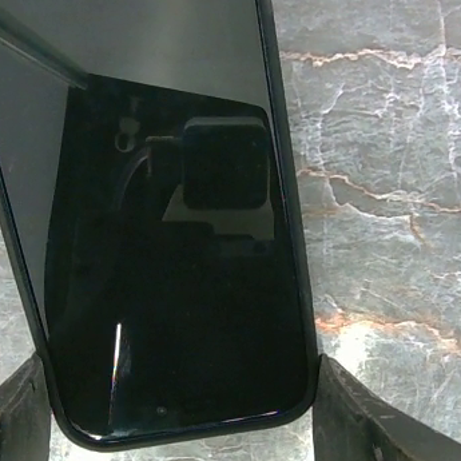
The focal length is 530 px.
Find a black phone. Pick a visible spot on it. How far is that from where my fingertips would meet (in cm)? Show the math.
Where the fingertips would meet: pixel (190, 369), depth: about 14.9 cm
Black phone: pixel (162, 222), depth: about 13.1 cm
Ahead = object depth - fingertip depth = 13.1 - 14.9 = -1.8 cm
Right of the fingertips: about -0.7 cm
Down from the fingertips: about -3.9 cm
Distance = sqrt(ahead^2 + right^2 + down^2) = sqrt((-1.8)^2 + (-0.7)^2 + (-3.9)^2) = 4.4 cm
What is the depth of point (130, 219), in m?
0.130
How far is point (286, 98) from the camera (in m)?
0.135
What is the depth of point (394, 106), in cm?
13.5
